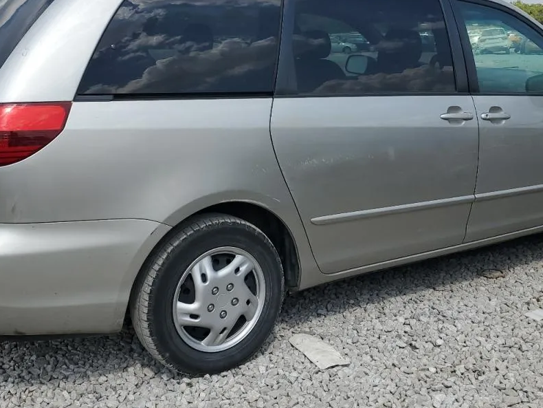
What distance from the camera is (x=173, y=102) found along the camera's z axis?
10.9ft

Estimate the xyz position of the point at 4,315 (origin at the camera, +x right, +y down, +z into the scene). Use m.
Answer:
(-1.08, 0.45, 3.17)

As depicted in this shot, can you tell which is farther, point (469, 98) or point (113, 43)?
point (469, 98)

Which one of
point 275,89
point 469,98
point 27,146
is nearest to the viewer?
point 27,146

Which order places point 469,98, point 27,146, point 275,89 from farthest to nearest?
point 469,98 > point 275,89 > point 27,146

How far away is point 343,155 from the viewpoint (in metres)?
3.77

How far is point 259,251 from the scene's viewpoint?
3.61 m

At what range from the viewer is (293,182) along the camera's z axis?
11.9 feet

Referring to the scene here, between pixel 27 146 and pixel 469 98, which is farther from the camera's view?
pixel 469 98

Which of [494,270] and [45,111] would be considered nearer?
[45,111]

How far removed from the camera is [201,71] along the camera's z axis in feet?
11.3

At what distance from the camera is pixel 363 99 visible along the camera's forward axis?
12.8 ft

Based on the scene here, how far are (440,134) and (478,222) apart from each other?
687 mm

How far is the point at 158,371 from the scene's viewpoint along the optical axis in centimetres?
364

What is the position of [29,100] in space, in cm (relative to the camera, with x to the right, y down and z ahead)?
(-95, -41, 305)

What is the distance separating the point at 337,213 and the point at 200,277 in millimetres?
798

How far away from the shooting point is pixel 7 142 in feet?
9.91

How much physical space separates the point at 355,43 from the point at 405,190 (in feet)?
2.68

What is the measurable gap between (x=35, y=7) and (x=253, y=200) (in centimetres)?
127

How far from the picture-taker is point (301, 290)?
408 centimetres

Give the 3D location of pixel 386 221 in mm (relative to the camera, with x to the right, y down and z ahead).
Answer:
(606, 90, 4055)

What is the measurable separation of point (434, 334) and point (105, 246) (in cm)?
181

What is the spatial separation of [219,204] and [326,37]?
1040 millimetres
